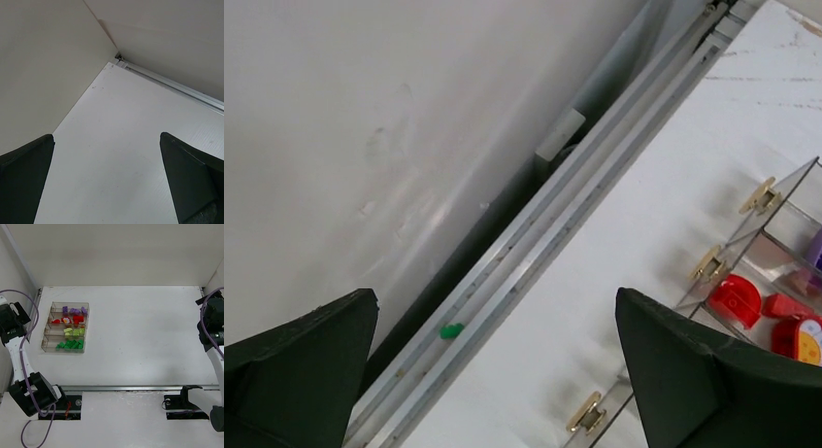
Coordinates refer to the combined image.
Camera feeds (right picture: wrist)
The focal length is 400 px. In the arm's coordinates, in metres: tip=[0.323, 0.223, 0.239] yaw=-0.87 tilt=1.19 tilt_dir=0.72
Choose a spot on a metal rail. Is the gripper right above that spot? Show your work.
Metal rail: pixel (588, 186)
Going straight down, the gripper lands at: (512, 344)
Error right in the picture: about 0.078 m
Error up in the picture: about 0.154 m
Picture right, in the arm's axes = (cos(yaw), sin(yaw)) = (cos(-0.87), sin(-0.87)) = (0.645, -0.764)
Picture up, in the arm's axes = (-sin(yaw), cos(yaw)) = (0.764, 0.645)
Move = error right * picture right + error up * picture up = 0.078 * (0.645, -0.764) + 0.154 * (0.764, 0.645) = (0.168, 0.040) m
Target = tip + move = (0.323, 0.223) + (0.168, 0.040) = (0.491, 0.263) m
Length of the move = sqrt(0.168^2 + 0.040^2) = 0.173 m
Lined up (within 0.02 m)? 0.173 >= 0.02, so no
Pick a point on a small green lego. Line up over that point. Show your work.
Small green lego: pixel (450, 330)
Going straight down, the gripper lands at: (512, 344)
Error right in the picture: about -0.061 m
Error up in the picture: about 0.015 m
Picture right, in the arm's axes = (cos(yaw), sin(yaw)) = (cos(-0.87), sin(-0.87)) = (0.645, -0.764)
Picture up, in the arm's axes = (-sin(yaw), cos(yaw)) = (0.764, 0.645)
Move = error right * picture right + error up * picture up = -0.061 * (0.645, -0.764) + 0.015 * (0.764, 0.645) = (-0.028, 0.056) m
Target = tip + move = (0.323, 0.223) + (-0.028, 0.056) = (0.295, 0.279) m
Length of the move = sqrt((-0.028)^2 + 0.056^2) = 0.063 m
Lined up before the move (within 0.02 m)? 0.063 >= 0.02, so no
